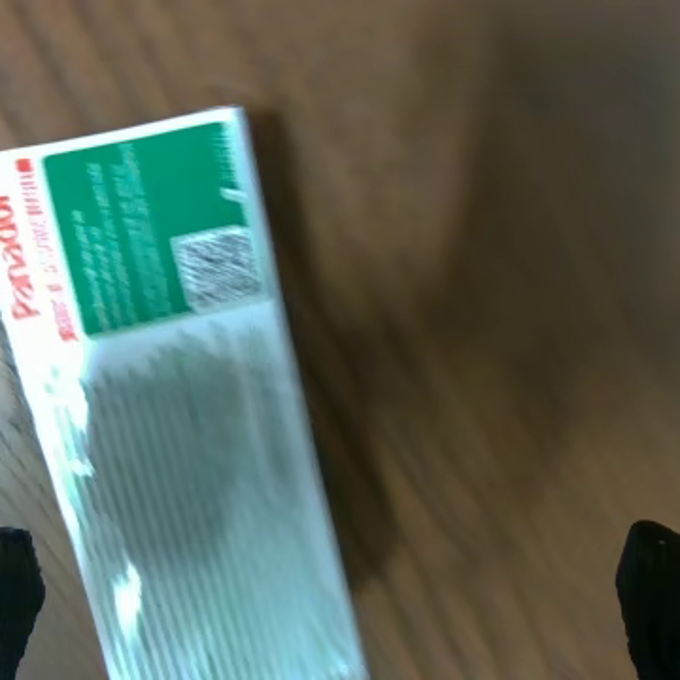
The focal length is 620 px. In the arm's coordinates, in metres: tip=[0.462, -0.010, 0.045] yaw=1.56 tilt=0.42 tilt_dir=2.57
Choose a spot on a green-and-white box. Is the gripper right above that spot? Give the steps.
Green-and-white box: at (118, 223)
Going straight down, the gripper lands at: (279, 499)
Gap right in the image ≈ -0.030 m
Gap up in the image ≈ 0.053 m
Image right, in the arm's axes = (cos(yaw), sin(yaw)) = (cos(1.56), sin(1.56)) = (0.011, 1.000)
Image up, in the arm's axes = (-sin(yaw), cos(yaw)) = (-1.000, 0.011)
Move = gap right * image right + gap up * image up = -0.030 * (0.011, 1.000) + 0.053 * (-1.000, 0.011) = (-0.053, -0.029) m
Target = tip + move = (0.462, -0.010) + (-0.053, -0.029) = (0.409, -0.039) m
Length of the move = sqrt((-0.053)^2 + (-0.029)^2) = 0.060 m
Lined up (within 0.02 m)? 0.060 >= 0.02, so no
